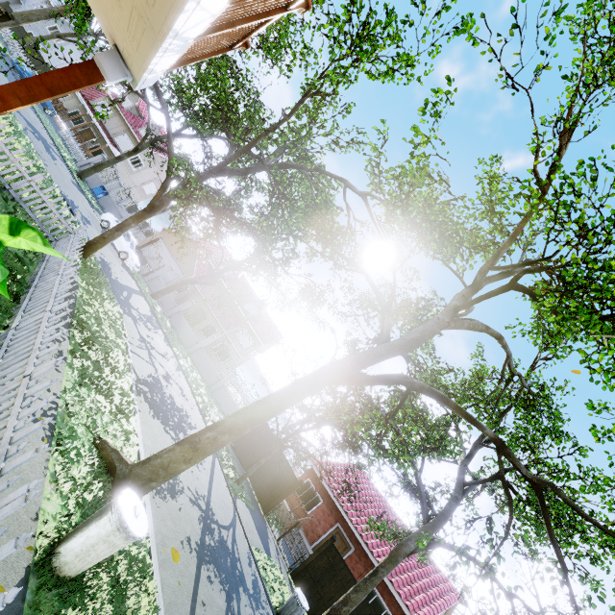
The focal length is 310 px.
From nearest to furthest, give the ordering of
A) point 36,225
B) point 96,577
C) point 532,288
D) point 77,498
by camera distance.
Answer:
point 96,577 < point 77,498 < point 532,288 < point 36,225

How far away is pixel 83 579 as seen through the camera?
13.2 feet

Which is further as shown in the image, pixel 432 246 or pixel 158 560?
pixel 432 246

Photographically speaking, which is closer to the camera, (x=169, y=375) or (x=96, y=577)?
(x=96, y=577)

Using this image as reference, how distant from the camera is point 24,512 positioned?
386 centimetres

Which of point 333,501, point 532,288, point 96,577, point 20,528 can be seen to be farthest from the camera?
point 333,501

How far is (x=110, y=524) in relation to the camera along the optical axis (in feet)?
12.9

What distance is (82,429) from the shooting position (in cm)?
584

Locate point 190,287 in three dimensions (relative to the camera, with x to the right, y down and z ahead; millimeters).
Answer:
(-12826, -2164, 33781)

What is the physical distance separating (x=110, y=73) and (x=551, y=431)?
16.1 meters

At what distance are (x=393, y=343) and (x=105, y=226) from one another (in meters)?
22.9

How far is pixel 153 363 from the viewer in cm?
1398

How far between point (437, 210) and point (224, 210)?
30.5 ft

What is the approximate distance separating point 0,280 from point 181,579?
7.32 meters

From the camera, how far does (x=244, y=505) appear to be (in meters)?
14.3

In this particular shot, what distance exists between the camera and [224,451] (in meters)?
16.4

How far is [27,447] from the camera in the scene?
14.7 feet

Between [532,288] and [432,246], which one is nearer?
[532,288]

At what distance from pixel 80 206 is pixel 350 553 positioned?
88.8ft

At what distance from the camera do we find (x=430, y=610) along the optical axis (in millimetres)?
16516

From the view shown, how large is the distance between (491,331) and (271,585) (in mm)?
12043

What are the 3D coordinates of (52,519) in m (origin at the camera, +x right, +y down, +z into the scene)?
(-3.48, 2.89, 4.20)

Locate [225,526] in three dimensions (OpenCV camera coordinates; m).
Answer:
(-2.84, 7.55, 10.62)
